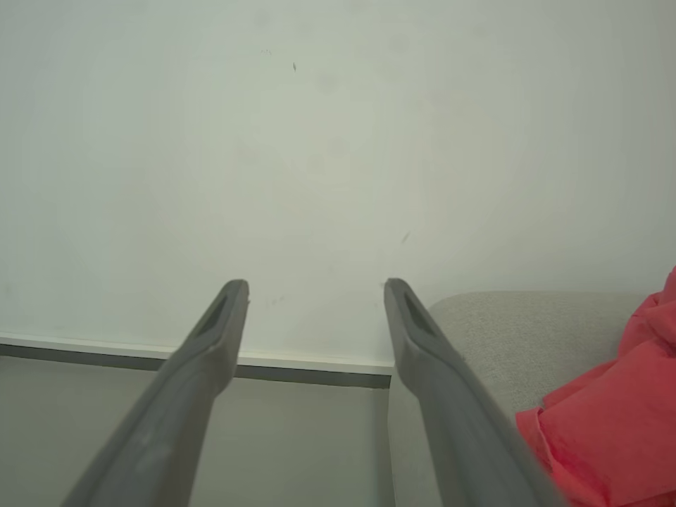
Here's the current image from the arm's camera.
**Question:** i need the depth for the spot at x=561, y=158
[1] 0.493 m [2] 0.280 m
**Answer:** [1] 0.493 m

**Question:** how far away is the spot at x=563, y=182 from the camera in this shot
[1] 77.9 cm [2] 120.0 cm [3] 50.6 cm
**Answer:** [3] 50.6 cm

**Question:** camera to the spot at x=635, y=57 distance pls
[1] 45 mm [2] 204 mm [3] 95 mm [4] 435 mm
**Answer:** [4] 435 mm

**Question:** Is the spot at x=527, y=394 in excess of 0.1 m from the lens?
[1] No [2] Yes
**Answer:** [2] Yes

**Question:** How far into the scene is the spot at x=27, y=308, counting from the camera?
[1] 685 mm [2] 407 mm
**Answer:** [1] 685 mm

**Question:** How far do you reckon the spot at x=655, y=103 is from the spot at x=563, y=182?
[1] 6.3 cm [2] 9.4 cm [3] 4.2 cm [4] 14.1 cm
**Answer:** [4] 14.1 cm

